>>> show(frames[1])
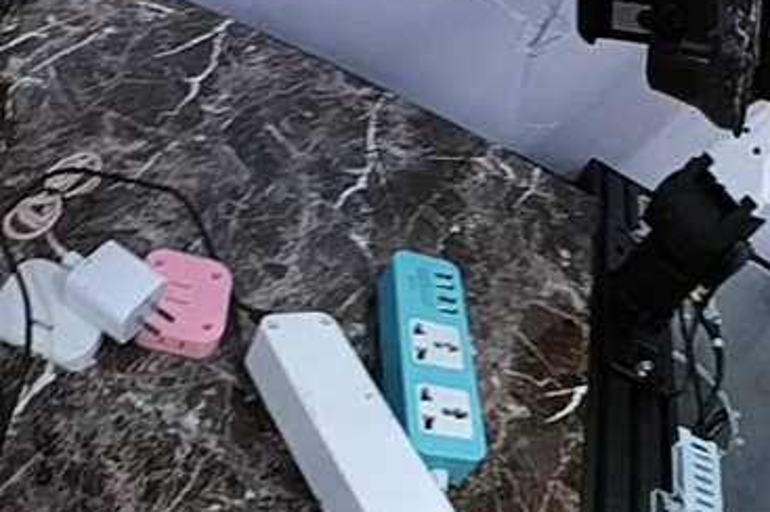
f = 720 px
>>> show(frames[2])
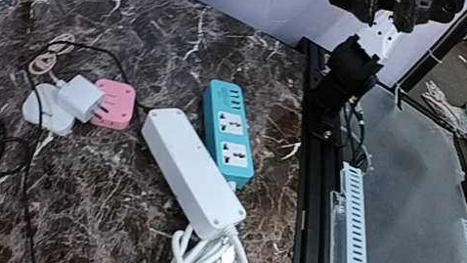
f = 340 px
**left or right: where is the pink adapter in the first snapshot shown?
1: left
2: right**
1

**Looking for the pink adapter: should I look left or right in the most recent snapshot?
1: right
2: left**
2

